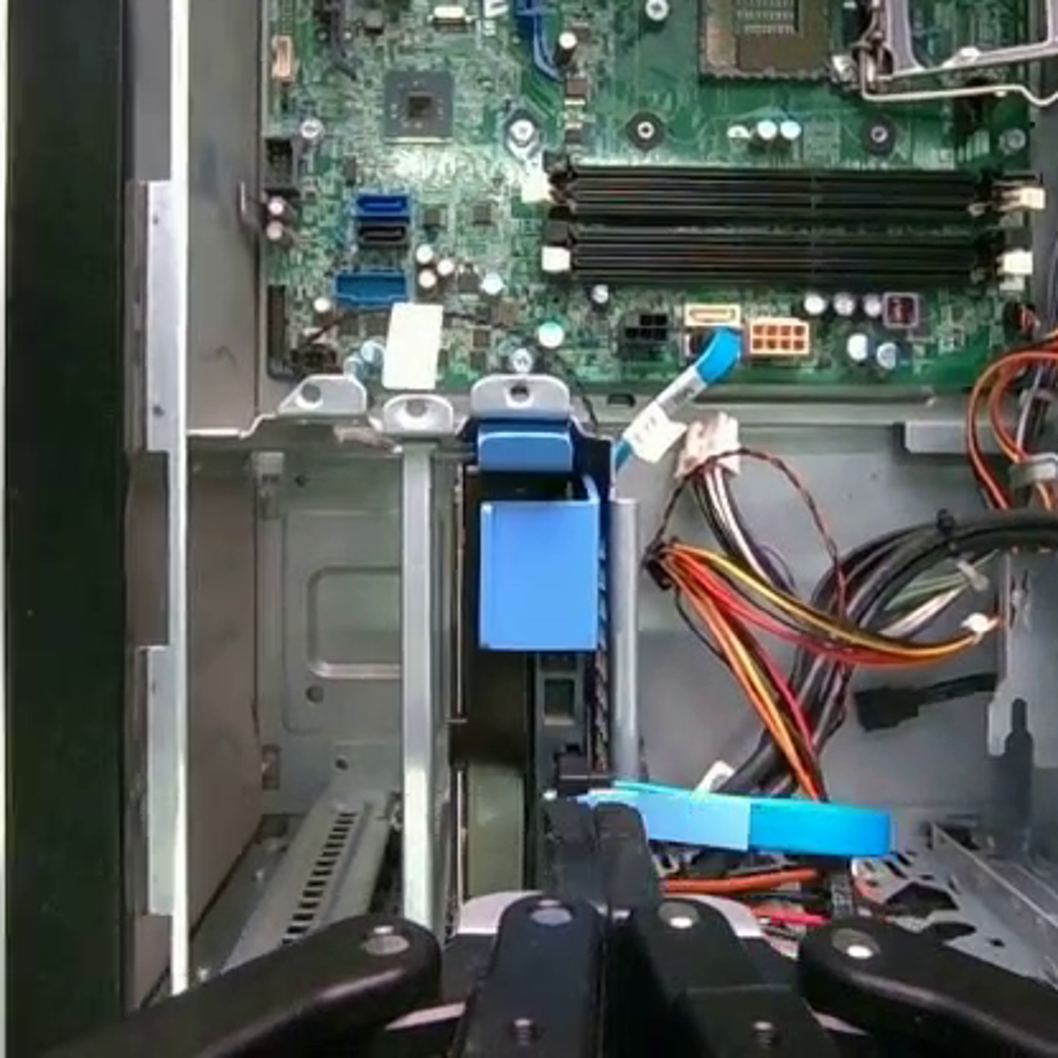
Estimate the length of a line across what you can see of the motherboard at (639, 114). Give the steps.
Actual size ≈ 24.3 cm
Opposite edges: (265, 114), (1028, 114)
Size in the image = 1028 - 265 = 763 px
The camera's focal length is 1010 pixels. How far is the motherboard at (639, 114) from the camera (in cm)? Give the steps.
Depth = focal length * actual size / size in the image = 1010 * 24.3 / 763 = 32.2 cm
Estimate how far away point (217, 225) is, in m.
0.28
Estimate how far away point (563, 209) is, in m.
0.31
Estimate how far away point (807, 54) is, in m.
0.32
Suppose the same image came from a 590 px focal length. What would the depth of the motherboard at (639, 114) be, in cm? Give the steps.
Depth = focal length * actual size / size in the image = 590 * 24.3 / 763 = 18.8 cm
